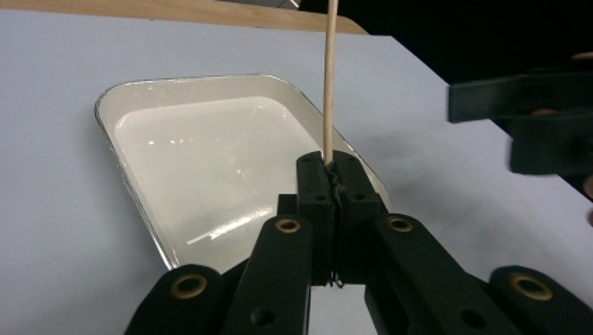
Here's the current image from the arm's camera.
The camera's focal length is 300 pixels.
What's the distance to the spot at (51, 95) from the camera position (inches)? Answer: 7.1 inches
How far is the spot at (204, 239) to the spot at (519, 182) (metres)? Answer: 0.360 metres
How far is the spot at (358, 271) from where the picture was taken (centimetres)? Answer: 8.3 centimetres
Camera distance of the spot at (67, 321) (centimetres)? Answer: 11.7 centimetres
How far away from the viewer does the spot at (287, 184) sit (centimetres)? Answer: 20.5 centimetres
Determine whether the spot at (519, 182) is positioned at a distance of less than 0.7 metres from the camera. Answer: yes
